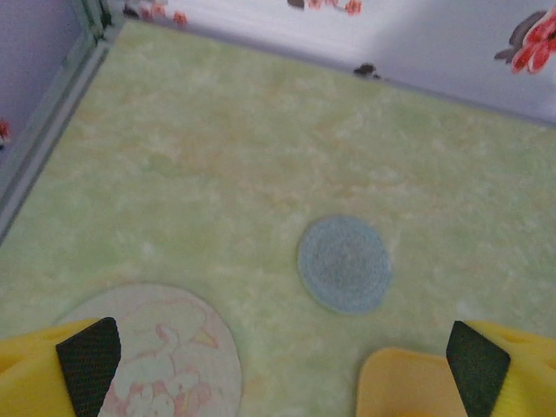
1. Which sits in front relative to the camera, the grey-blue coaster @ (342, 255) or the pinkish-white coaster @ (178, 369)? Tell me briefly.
The closer one is the pinkish-white coaster.
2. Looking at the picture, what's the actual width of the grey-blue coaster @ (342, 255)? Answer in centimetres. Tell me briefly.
It measures about 10.2 centimetres.
